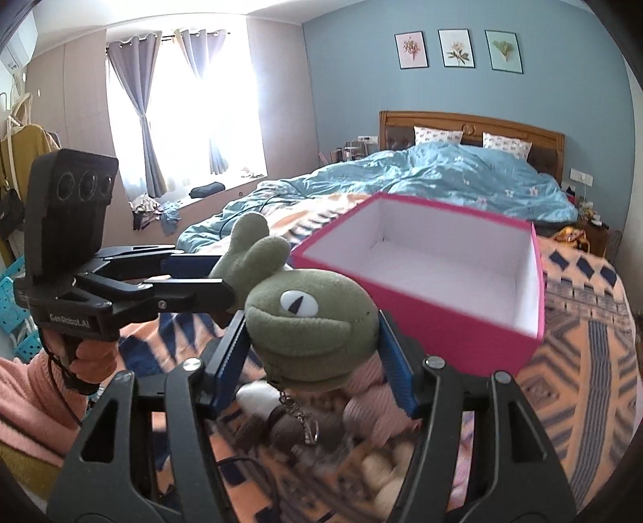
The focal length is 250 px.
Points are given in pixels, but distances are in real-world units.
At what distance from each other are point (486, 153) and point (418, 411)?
1885 millimetres

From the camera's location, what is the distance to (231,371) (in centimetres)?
8.0

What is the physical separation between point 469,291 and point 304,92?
2.980 m

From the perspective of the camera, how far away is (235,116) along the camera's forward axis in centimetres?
224.7

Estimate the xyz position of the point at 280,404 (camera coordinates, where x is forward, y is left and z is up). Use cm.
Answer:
(18.5, 2.7, -13.1)

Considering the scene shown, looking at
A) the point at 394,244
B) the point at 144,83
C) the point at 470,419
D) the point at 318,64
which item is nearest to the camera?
the point at 470,419

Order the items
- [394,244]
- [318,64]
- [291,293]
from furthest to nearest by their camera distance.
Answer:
[318,64], [394,244], [291,293]

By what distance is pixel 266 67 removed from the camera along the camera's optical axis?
6.843ft

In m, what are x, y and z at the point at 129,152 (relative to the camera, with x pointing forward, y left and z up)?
(1.689, 1.688, 0.928)

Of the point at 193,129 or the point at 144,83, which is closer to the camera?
the point at 144,83

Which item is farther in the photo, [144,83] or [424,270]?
[144,83]

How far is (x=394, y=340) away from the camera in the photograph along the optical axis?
3.54 inches

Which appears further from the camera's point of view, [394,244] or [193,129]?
[193,129]

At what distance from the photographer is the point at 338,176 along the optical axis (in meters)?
1.474

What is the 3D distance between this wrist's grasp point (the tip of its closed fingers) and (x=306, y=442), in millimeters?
109

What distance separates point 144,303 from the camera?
9.9 centimetres

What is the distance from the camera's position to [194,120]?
201.8 centimetres

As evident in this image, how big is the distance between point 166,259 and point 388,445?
0.826ft

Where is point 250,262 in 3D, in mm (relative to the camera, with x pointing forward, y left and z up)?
(128, 32, -5)

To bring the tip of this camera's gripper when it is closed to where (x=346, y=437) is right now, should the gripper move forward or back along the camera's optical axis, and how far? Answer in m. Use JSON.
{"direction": "forward", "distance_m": 0.028}

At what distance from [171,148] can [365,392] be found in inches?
100.34

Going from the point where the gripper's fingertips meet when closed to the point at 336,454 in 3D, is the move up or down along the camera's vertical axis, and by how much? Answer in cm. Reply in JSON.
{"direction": "down", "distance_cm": 11.8}

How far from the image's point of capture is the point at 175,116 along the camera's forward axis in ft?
6.131

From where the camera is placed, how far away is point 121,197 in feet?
4.971

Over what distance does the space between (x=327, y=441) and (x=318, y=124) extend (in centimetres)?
311.4

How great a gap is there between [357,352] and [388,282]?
0.296 metres

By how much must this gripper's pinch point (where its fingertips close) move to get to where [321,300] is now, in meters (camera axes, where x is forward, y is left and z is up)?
(-0.031, -0.003, 0.017)
